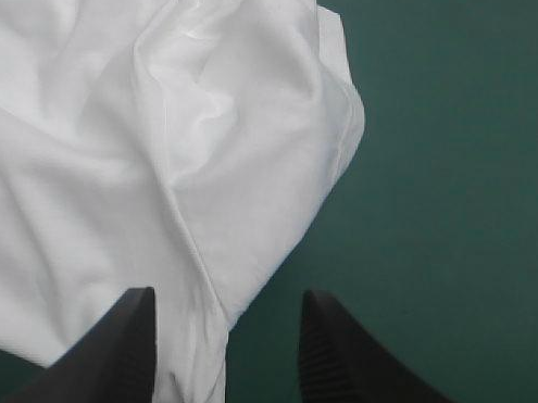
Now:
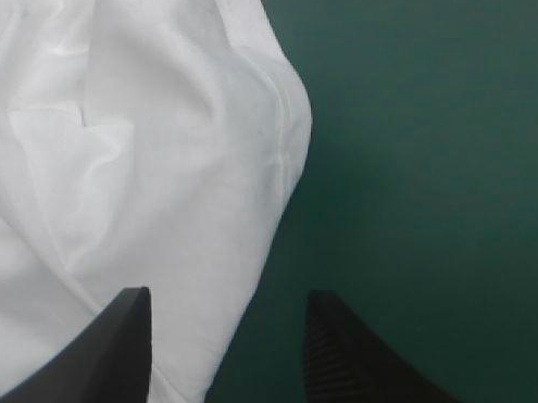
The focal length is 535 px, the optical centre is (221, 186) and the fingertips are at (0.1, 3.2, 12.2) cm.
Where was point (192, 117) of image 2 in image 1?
[294, 94]
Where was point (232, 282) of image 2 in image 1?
[288, 225]
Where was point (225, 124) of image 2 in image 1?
[319, 102]
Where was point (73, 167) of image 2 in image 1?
[190, 113]
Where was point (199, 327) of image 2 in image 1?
[253, 256]
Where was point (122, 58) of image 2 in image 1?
[248, 45]
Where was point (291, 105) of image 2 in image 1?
[355, 113]
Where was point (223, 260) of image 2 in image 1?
[286, 206]
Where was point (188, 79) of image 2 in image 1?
[299, 66]
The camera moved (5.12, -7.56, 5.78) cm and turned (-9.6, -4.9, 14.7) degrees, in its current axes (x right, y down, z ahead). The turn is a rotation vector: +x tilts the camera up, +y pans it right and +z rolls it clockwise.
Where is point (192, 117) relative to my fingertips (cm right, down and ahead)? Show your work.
Same point in image 1: (294, 94)
Lens distortion: small
Without the rotation = (294, 94) rotated by (9.6, 4.9, -14.7) degrees = (306, -26)
Disparity in y = -26 - 117 = -143 px
Pixels from centre = -26 - 186 = -212 px
Depth = (focal length * move down - pixels from centre * move ahead) / disparity = (535 * (-7.56) - (-212) * 5.78) / (-143) = (-4044.6 - (-1225.36)) / (-143) = -2819.24 / (-143) = 19.7 cm
Right of the camera = (x - centre x) * depth / focal length = (192 - 221) * 19.7 / 535 = -1.1 cm
Down from the camera = (y - centre y) * depth / focal length = (117 - 186) * 19.7 / 535 = -2.5 cm
From the fingertips = (right, down, depth) - fingertips = (-1.1, -2.5, 19.7) - (0.1, 3.2, 12.2) = (-1.2, -5.7, 7.5) cm
If I closed now, would that point be between the fingertips? no
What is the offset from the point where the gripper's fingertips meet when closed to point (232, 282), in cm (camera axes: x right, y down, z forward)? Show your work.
Same point in image 1: (288, 225)
Lens distortion: small
Without the rotation = (288, 225) rotated by (9.6, 4.9, -14.7) degrees = (331, 111)
Disparity in y = 111 - 282 = -171 px
Pixels from centre = 111 - 186 = -75 px
Depth = (focal length * move down - pixels from centre * move ahead) / disparity = (535 * (-7.56) - (-75) * 5.78) / (-171) = (-4044.6 - (-433.5)) / (-171) = -3611.1 / (-171) = 21.1 cm
Right of the camera = (x - centre x) * depth / focal length = (232 - 221) * 21.1 / 535 = 0.4 cm
Down from the camera = (y - centre y) * depth / focal length = (282 - 186) * 21.1 / 535 = 3.8 cm
From the fingertips = (right, down, depth) - fingertips = (0.4, 3.8, 21.1) - (0.1, 3.2, 12.2) = (0.3, 0.6, 8.9) cm
If I closed now, would that point be between the fingertips? no
